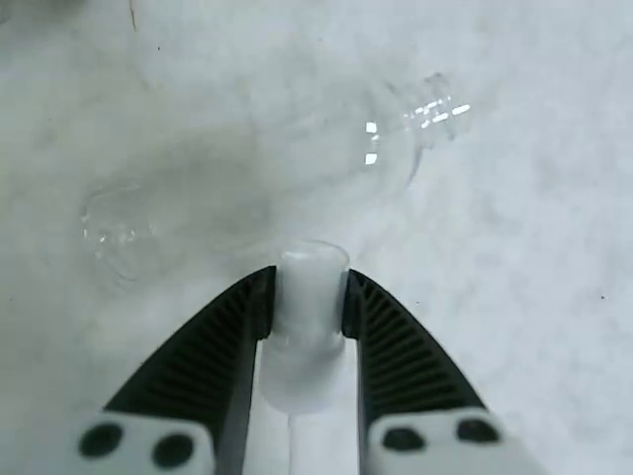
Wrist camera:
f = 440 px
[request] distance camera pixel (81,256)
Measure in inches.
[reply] The camera is 6 inches from pixel (81,256).
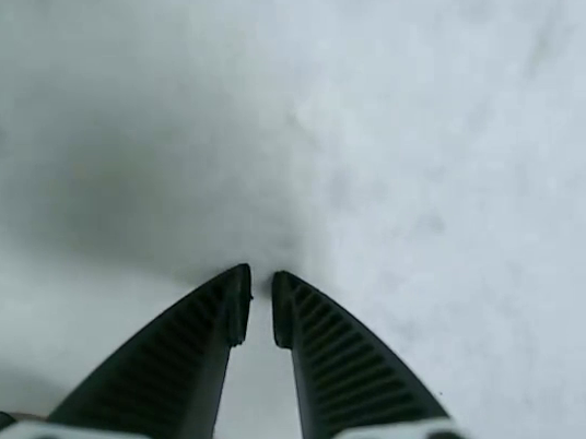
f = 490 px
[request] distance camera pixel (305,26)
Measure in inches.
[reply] The camera is 5 inches from pixel (305,26).
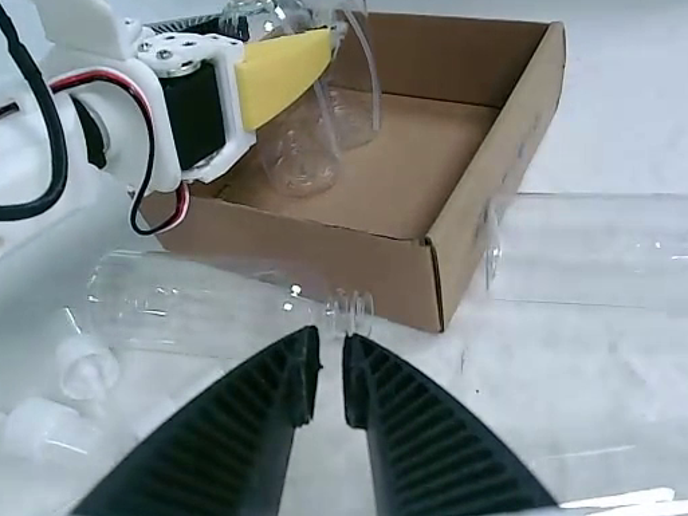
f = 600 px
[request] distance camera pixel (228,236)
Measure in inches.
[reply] The camera is 11 inches from pixel (228,236).
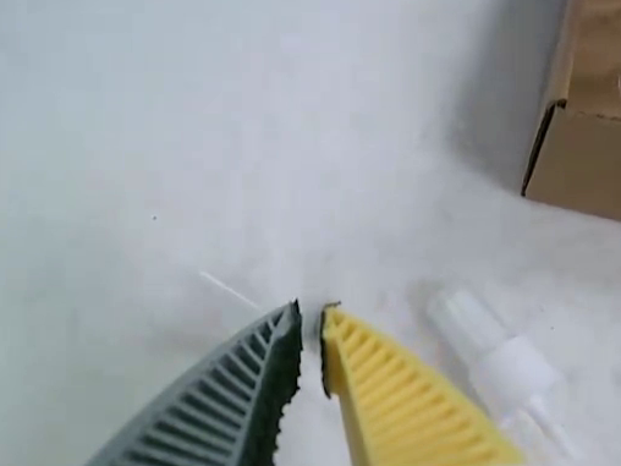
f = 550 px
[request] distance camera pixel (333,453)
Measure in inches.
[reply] The camera is 7 inches from pixel (333,453).
